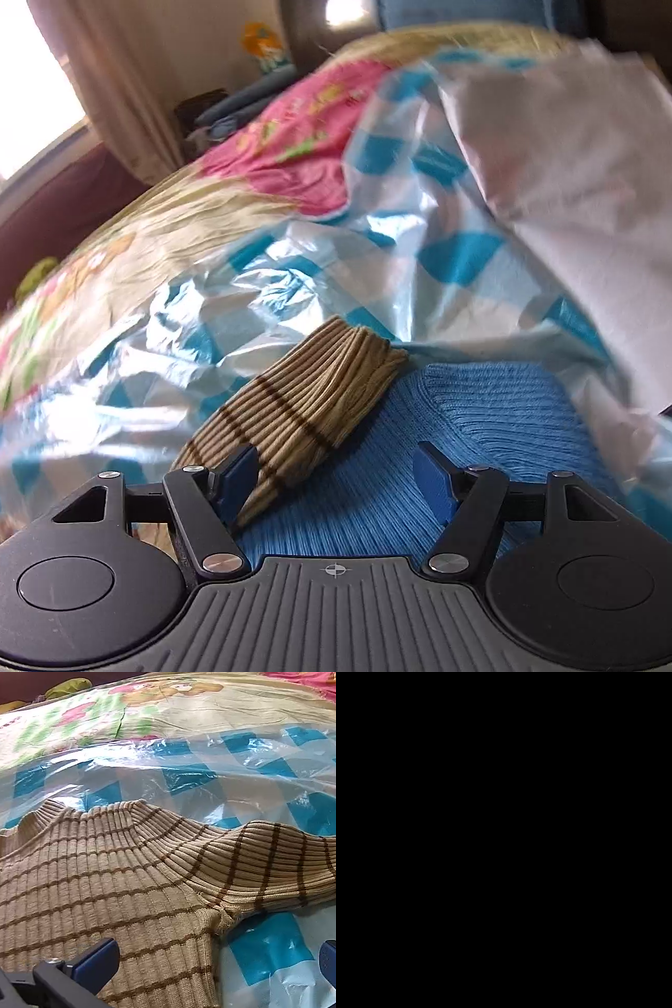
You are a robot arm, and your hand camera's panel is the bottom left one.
(1) between the blue-checked plastic sheet at (x=257, y=777) and the spot at pixel (x=18, y=725) which is further from camera
Reply in plain English.
Solution: Between the spot at pixel (x=18, y=725) and the blue-checked plastic sheet at (x=257, y=777), the one that lies farther from the camera is the spot at pixel (x=18, y=725).
(2) between the spot at pixel (x=180, y=939) and the flowered quilt at (x=175, y=704) which is further from camera
Reply in plain English.
Solution: Between the flowered quilt at (x=175, y=704) and the spot at pixel (x=180, y=939), the one that lies farther from the camera is the flowered quilt at (x=175, y=704).
(3) between the spot at pixel (x=22, y=829) and the spot at pixel (x=187, y=741) which is further from camera
Reply in plain English.
Solution: Between the spot at pixel (x=187, y=741) and the spot at pixel (x=22, y=829), the one that lies farther from the camera is the spot at pixel (x=187, y=741).
